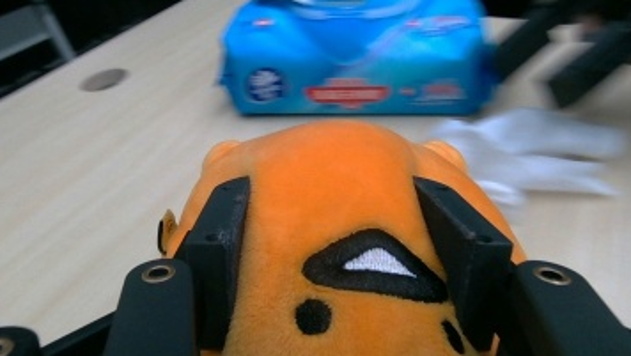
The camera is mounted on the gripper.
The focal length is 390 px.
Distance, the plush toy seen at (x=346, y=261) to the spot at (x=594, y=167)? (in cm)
Looks like 23.1 centimeters.
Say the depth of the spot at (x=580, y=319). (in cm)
Close to 5.8 centimeters.
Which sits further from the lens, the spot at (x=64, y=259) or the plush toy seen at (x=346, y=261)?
The spot at (x=64, y=259) is further away.
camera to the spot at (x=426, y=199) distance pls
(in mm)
91 millimeters or so.
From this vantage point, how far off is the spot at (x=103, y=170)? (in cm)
It's about 28.9 centimeters away.
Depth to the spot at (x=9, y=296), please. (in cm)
Roughly 21.3 centimeters from the viewpoint.
